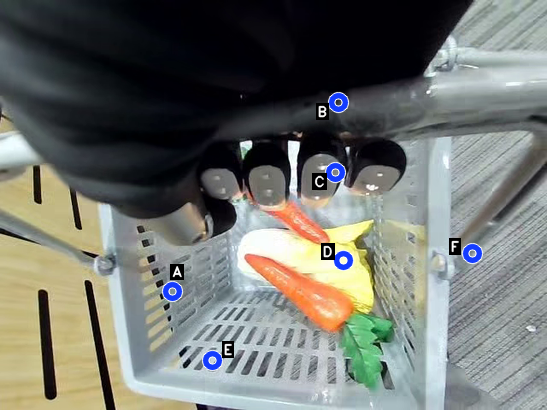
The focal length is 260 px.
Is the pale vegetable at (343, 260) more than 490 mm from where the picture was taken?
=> no
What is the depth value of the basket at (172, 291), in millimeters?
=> 276
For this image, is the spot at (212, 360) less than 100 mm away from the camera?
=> no
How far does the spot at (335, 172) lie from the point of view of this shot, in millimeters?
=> 81
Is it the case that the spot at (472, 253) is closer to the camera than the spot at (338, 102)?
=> no
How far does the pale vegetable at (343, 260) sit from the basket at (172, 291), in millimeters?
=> 204
